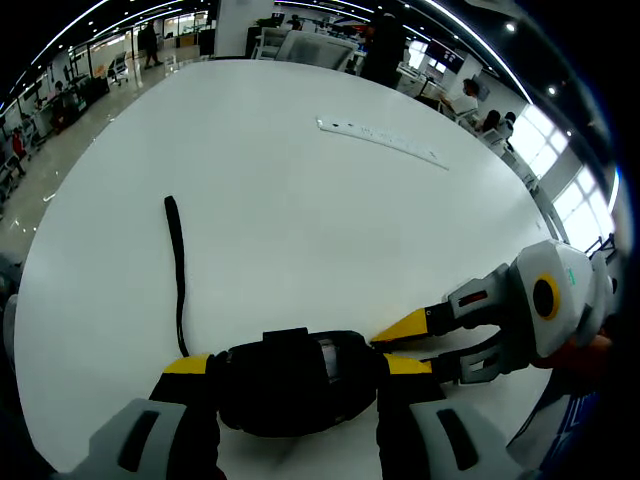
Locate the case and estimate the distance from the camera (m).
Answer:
(291, 384), 0.076 m

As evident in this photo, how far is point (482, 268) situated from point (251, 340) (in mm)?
318

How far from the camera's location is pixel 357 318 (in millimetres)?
167

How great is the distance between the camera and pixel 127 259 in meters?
0.145

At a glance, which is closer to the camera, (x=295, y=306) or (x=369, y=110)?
(x=295, y=306)

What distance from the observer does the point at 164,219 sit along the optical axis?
17.1cm

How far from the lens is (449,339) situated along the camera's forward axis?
17.3 centimetres

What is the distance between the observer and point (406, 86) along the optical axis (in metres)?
2.111

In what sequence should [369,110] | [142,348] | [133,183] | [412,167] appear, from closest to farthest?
1. [142,348]
2. [133,183]
3. [412,167]
4. [369,110]

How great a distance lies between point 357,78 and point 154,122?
68.7 centimetres

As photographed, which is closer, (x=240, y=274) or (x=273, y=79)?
(x=240, y=274)

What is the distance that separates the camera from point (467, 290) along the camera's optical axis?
0.429 ft

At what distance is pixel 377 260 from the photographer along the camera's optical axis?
0.647ft

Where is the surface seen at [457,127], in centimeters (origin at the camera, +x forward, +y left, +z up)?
(62.1, -65.6, 55.0)

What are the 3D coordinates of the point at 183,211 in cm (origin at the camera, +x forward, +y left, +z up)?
(17.9, 12.0, 4.1)

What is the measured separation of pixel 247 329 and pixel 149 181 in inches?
7.97

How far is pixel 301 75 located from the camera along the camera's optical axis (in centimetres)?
44.4

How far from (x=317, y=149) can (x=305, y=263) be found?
170 millimetres
